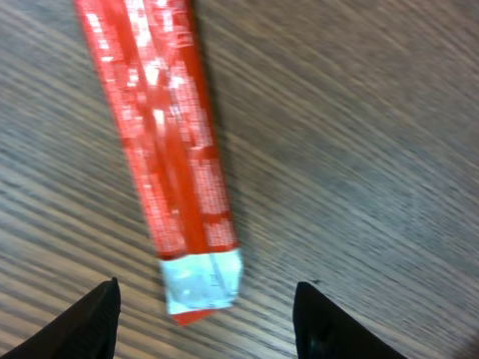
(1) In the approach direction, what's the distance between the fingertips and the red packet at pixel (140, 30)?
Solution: It's 2.5 centimetres.
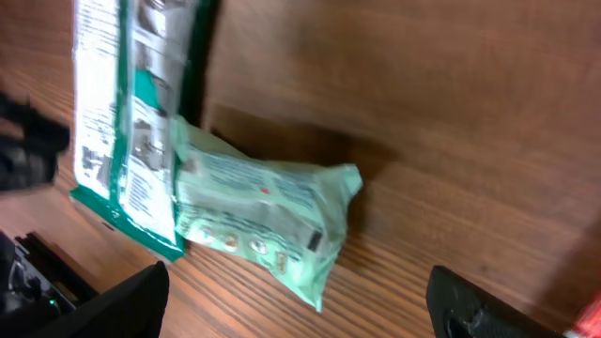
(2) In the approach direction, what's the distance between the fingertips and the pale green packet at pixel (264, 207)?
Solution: It's 6.9 centimetres.
